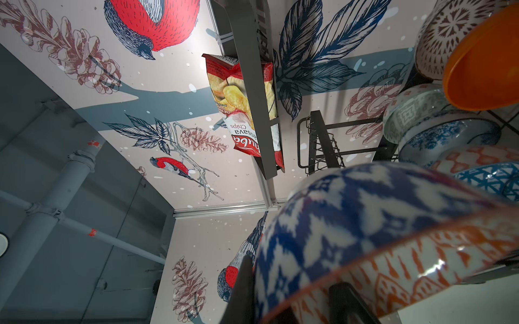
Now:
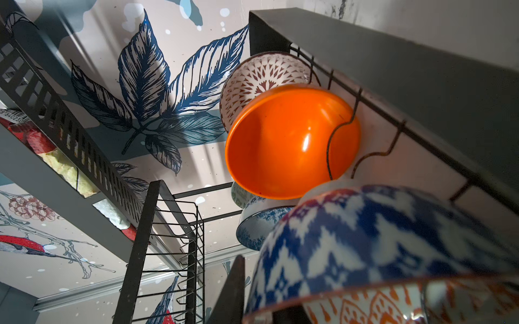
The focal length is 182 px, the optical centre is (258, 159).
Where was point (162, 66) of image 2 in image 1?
[318, 17]
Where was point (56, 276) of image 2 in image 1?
[188, 195]
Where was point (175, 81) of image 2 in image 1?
[322, 31]
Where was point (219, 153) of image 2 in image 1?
[336, 100]
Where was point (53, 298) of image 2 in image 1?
[183, 211]
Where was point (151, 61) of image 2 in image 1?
[310, 13]
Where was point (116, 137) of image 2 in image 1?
hidden
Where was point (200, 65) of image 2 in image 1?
[349, 13]
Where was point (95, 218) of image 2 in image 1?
[268, 137]
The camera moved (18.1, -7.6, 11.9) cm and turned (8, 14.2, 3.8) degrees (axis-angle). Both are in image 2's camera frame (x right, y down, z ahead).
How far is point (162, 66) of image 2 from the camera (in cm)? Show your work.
Match in image 1: (318, 17)
Lens distortion: small, but non-square pixels can throw off triangulation
Estimated depth ≈ 32.9 cm
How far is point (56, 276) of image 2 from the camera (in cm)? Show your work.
Match in image 1: (188, 195)
Lens distortion: small, but non-square pixels can throw off triangulation
Estimated depth ≈ 65.3 cm
